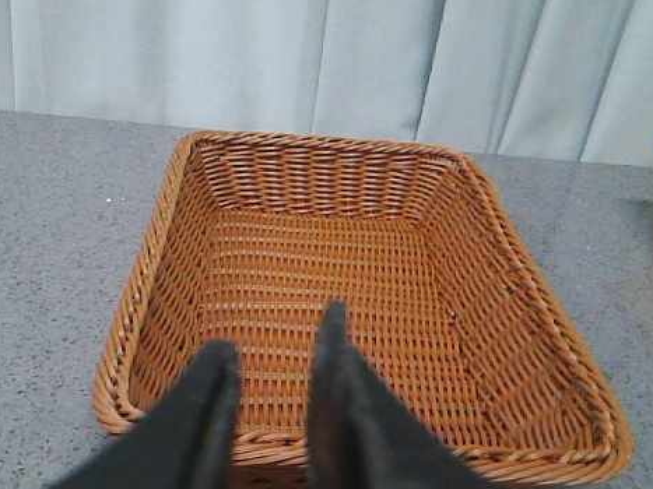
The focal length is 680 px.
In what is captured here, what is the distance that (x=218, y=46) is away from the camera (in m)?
0.698

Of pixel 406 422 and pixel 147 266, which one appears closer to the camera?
pixel 406 422

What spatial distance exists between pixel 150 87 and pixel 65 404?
0.426 meters

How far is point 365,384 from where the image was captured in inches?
3.96

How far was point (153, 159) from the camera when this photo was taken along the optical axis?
25.66 inches

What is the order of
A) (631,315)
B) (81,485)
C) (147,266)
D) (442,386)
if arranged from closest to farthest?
1. (81,485)
2. (147,266)
3. (442,386)
4. (631,315)

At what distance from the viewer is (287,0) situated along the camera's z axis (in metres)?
0.673

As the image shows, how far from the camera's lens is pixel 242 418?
368mm

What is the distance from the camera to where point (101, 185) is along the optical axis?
595 millimetres

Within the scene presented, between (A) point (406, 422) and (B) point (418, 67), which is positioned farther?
(B) point (418, 67)

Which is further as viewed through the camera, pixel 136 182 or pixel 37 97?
pixel 37 97

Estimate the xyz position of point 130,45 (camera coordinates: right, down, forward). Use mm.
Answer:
(-199, -203, 687)

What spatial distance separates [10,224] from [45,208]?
34 millimetres

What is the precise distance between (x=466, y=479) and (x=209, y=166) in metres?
0.490

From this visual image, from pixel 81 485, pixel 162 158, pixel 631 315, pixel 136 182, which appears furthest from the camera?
pixel 162 158

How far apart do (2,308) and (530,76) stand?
558 mm

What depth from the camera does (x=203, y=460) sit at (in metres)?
0.085

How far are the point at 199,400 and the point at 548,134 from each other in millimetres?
743

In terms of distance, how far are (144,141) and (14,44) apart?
161 mm

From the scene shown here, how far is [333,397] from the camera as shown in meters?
0.105

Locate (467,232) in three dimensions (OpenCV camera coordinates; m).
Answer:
(0.101, -0.009, 0.499)

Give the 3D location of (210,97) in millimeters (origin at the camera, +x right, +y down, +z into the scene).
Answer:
(-124, -158, 726)

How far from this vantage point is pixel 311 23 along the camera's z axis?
26.88 inches
